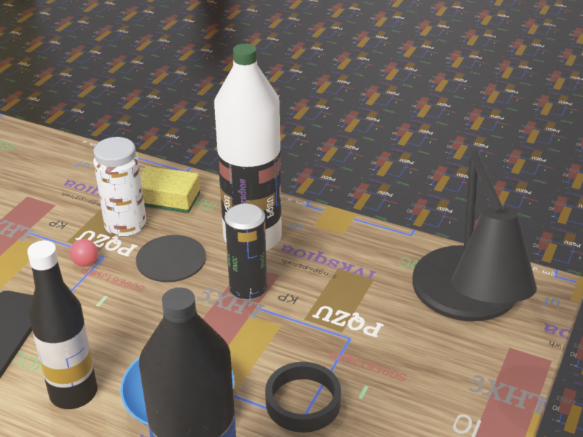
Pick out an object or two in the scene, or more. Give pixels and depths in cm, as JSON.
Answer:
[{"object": "bottle", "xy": [60, 332], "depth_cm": 107.4}]

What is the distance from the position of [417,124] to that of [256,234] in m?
2.039

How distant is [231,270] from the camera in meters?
1.279

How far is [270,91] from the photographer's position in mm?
1254

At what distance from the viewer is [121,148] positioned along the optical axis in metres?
1.344

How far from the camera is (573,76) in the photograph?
3428mm

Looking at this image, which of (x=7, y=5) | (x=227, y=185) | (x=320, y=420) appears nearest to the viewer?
(x=320, y=420)

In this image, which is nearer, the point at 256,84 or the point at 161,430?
the point at 161,430

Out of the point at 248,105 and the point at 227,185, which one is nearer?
the point at 248,105

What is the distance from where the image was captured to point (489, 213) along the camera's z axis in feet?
3.549

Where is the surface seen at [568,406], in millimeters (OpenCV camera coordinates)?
(653, 443, 2217)

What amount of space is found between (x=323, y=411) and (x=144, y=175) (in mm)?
537

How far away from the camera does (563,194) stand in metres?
2.871

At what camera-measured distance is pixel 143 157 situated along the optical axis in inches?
62.19

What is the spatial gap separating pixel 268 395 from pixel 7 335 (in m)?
0.367

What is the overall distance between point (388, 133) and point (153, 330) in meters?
1.996

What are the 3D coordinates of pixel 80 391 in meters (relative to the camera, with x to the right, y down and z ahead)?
(-0.256, 0.210, 1.142)

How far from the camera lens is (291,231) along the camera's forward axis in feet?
4.664
